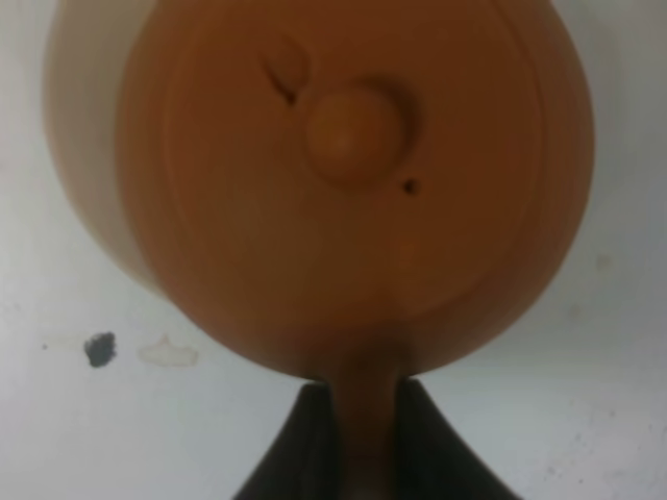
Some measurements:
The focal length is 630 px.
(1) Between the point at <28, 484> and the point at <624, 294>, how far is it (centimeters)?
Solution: It's about 17.5 centimeters.
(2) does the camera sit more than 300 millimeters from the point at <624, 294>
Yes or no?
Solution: No.
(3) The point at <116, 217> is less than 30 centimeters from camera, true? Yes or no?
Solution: Yes.
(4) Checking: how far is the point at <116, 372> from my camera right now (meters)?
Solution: 0.172 meters.
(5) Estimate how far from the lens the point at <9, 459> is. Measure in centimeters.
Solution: Its depth is about 17.3 centimeters.
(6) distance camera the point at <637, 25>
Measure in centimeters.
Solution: Around 16.9 centimeters.
